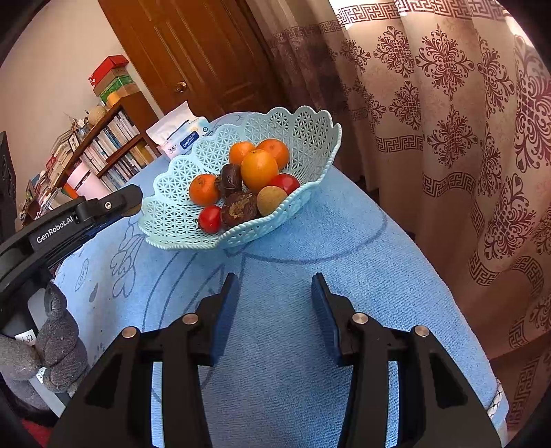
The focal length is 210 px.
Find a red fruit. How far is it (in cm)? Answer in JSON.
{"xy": [209, 220], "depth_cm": 18.9}
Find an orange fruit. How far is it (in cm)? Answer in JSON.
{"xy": [259, 167], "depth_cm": 18.7}
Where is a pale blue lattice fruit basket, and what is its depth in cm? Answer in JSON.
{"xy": [310, 135], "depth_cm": 21.2}
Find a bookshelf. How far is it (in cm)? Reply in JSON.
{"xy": [134, 104], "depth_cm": 89.4}
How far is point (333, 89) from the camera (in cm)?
72.4
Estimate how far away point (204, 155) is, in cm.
26.5
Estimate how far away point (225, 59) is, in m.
0.925
